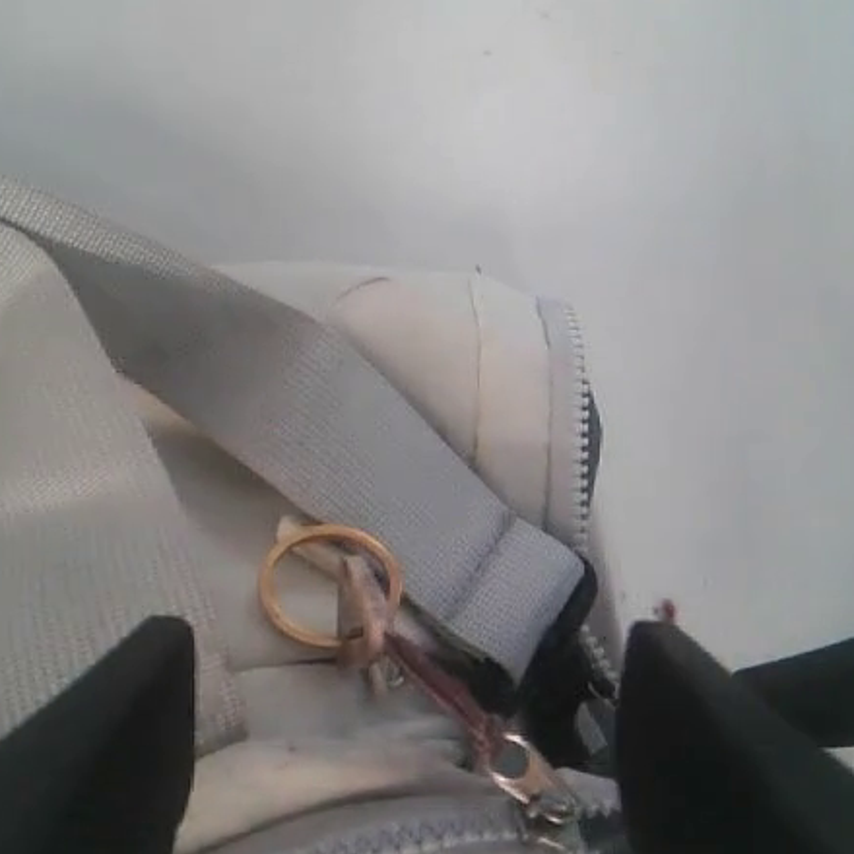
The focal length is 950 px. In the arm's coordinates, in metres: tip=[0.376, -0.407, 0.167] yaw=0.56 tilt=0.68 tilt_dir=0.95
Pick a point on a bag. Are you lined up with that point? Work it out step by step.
Bag: pixel (59, 427)
Where the gripper would land, going straight down: (51, 492)
Offset right in the image: about -0.010 m
Offset up in the image: about 0.022 m
Image right, in the arm's axes = (cos(yaw), sin(yaw)) = (cos(0.56), sin(0.56)) = (0.847, 0.531)
Image up, in the arm's axes = (-sin(yaw), cos(yaw)) = (-0.531, 0.847)
Move = offset right * image right + offset up * image up = -0.010 * (0.847, 0.531) + 0.022 * (-0.531, 0.847) = (-0.020, 0.013) m
Goal = tip + move = (0.376, -0.407) + (-0.020, 0.013) = (0.356, -0.394) m
Length of the move = sqrt((-0.020)^2 + 0.013^2) = 0.024 m
Lined up (within 0.02 m)? 0.024 >= 0.02, so no
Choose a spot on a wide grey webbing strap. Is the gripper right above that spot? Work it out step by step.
Wide grey webbing strap: pixel (270, 383)
Where the gripper would land, going straight down: (51, 492)
Offset right in the image: about 0.035 m
Offset up in the image: about 0.029 m
Image right, in the arm's axes = (cos(yaw), sin(yaw)) = (cos(0.56), sin(0.56)) = (0.847, 0.531)
Image up, in the arm's axes = (-sin(yaw), cos(yaw)) = (-0.531, 0.847)
Move = offset right * image right + offset up * image up = 0.035 * (0.847, 0.531) + 0.029 * (-0.531, 0.847) = (0.014, 0.043) m
Goal = tip + move = (0.376, -0.407) + (0.014, 0.043) = (0.390, -0.364) m
Length of the move = sqrt(0.014^2 + 0.043^2) = 0.045 m
Lined up (within 0.02 m)? 0.045 >= 0.02, so no
